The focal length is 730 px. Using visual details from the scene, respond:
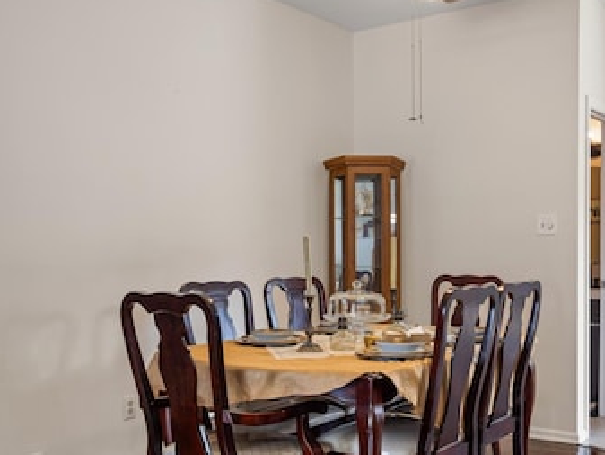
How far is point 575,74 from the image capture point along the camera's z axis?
4.13 meters

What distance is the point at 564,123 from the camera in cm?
415

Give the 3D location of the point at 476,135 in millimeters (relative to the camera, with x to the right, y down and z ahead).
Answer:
(1104, -579, 4546)

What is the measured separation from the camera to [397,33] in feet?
16.2

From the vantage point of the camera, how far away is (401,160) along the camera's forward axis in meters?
4.78

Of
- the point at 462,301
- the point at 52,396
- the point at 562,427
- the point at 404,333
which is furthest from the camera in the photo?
the point at 562,427

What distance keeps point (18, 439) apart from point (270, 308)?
128 centimetres

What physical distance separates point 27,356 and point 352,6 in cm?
284

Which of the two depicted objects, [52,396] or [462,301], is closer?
[462,301]

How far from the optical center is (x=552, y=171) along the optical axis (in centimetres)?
419

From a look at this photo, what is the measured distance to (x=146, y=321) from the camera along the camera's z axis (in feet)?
12.2

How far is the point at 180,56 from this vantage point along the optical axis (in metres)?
3.97

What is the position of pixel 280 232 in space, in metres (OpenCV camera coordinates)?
(-0.13, 0.04, 4.58)

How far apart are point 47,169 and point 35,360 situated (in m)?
0.84

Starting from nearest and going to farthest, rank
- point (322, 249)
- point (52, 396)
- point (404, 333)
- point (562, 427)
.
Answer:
point (404, 333)
point (52, 396)
point (562, 427)
point (322, 249)

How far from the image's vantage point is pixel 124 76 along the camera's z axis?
369 centimetres

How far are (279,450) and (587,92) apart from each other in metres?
2.97

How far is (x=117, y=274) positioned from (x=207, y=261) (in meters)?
0.60

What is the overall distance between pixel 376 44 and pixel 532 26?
3.78 ft

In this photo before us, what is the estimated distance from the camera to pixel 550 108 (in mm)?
4213

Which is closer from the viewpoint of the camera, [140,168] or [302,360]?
[302,360]

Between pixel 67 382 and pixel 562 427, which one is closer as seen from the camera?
pixel 67 382

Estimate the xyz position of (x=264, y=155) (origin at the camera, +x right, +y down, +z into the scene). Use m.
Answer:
(-0.22, -0.43, 4.47)
